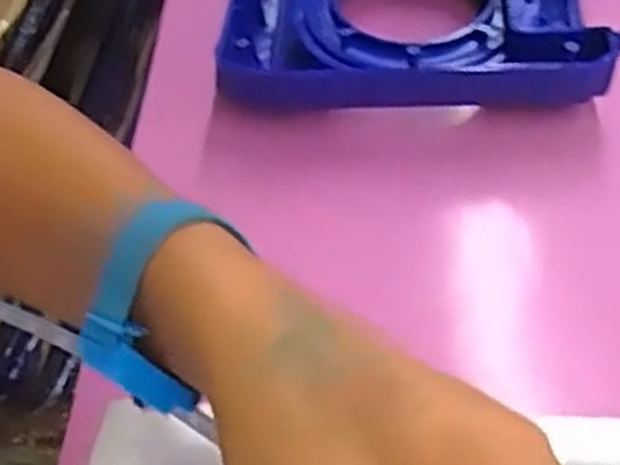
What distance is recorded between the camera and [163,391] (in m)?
0.29

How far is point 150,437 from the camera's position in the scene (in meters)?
0.37

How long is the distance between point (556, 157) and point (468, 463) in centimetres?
33.2

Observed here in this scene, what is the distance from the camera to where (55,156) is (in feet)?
1.19

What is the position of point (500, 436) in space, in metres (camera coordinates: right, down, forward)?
(0.045, 0.049, 0.211)

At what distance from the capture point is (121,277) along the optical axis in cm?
28.7

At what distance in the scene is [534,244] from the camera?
0.50 m

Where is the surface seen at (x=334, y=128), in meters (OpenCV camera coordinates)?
(0.014, -0.061, 0.525)

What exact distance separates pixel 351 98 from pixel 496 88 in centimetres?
8.2

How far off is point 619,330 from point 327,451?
0.32 m

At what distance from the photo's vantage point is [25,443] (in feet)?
3.44

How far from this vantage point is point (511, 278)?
50.4cm

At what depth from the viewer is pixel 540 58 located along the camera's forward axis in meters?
0.48

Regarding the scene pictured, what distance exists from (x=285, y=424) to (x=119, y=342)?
8.4 centimetres

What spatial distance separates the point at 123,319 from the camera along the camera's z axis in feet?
0.94

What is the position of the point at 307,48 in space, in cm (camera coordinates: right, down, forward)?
(-0.1, -10.8, 53.1)

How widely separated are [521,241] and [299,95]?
0.15 metres

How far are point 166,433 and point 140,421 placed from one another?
0.01 meters
